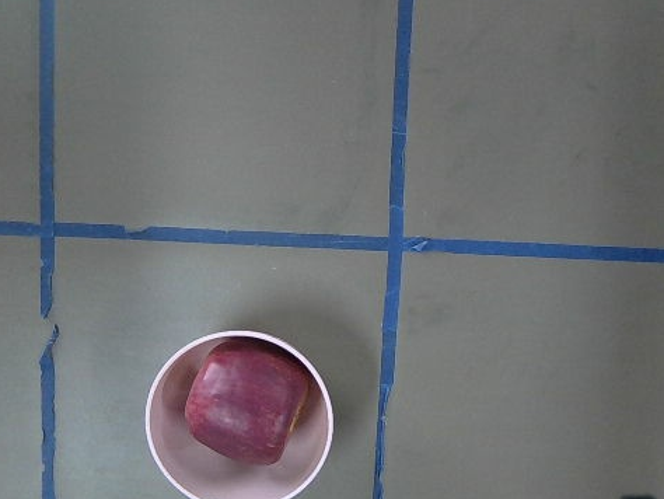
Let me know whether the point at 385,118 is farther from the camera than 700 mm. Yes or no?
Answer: no
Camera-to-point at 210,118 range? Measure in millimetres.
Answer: 455 mm
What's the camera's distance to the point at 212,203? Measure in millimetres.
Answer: 459 mm
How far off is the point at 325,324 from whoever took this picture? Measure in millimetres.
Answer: 462 mm
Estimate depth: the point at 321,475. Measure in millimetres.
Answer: 470 mm
